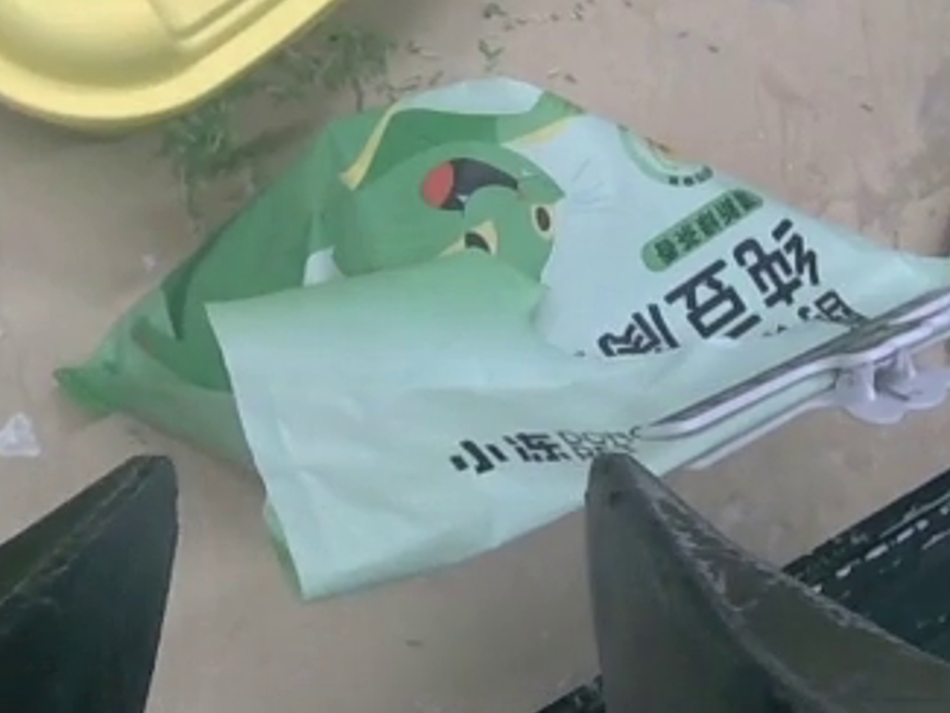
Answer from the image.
- Still short of the pale-green litter bag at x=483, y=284 after the jaws advance 10 inches straight ahead?
A. No
B. Yes
- A
- Is the pale-green litter bag positioned to the left or right of the gripper in this frame?
A. left
B. right
- B
